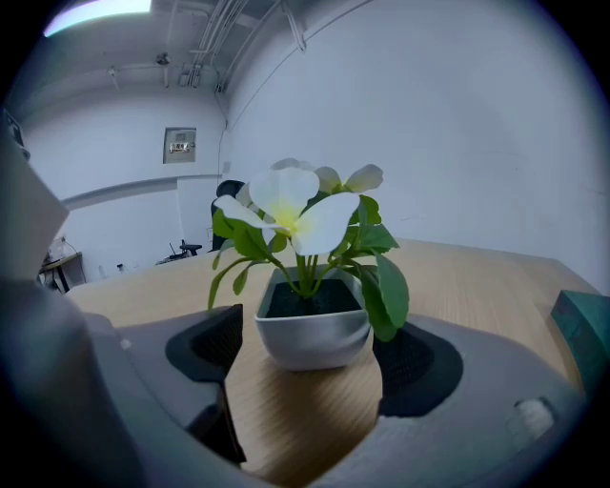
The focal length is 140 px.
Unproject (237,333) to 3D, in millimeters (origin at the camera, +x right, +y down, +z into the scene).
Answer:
(-40, 56, 74)

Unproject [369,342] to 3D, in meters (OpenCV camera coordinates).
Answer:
(0.062, 0.098, 0.115)

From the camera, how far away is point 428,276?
8.14 inches

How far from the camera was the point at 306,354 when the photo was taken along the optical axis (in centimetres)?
8.2

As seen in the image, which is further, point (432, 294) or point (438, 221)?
point (438, 221)

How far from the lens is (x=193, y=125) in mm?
1385

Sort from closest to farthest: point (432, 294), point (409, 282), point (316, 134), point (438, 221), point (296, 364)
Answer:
point (296, 364) < point (432, 294) < point (409, 282) < point (438, 221) < point (316, 134)

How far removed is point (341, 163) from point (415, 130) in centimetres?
33.0

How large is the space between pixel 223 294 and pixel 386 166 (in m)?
0.625

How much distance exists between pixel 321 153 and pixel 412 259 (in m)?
0.636

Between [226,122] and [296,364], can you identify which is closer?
[296,364]

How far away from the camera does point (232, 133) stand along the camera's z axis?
59.82 inches

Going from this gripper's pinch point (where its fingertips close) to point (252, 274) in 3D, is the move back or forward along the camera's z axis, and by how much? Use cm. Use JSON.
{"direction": "forward", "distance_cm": 17.7}

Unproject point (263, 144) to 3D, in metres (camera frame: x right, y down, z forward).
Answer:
(-0.338, -0.788, 1.037)

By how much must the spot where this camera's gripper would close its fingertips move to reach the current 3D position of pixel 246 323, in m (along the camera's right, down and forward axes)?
(-0.062, 0.045, 0.043)

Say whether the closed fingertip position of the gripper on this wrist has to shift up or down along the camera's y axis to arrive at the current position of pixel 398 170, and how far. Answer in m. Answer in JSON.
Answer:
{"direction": "up", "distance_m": 0.305}

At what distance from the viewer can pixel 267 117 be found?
936mm

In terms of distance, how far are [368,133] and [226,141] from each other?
81.71 inches

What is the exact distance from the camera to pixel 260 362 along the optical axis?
0.102 m

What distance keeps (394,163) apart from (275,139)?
840 mm

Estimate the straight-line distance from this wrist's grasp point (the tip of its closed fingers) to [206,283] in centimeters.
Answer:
23.1

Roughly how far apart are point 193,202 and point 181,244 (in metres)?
0.599

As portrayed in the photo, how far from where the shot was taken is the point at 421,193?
1.306 ft

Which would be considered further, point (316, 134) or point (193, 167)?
point (193, 167)

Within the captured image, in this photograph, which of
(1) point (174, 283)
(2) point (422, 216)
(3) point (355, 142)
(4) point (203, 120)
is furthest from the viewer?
(4) point (203, 120)

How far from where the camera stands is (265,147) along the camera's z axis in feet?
3.365

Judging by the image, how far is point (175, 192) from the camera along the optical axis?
1.488m
